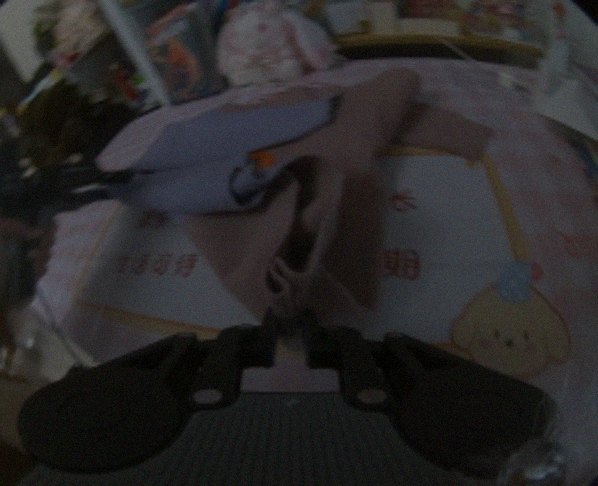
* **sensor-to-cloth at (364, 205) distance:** 21.9 cm
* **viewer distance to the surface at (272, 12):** 35.5 cm
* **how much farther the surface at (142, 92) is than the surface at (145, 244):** 35.2 cm
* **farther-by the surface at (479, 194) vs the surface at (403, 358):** 13.3 cm
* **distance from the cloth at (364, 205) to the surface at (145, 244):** 25.0 cm
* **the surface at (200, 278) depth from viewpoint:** 24.8 cm
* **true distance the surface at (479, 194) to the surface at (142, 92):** 87.0 cm
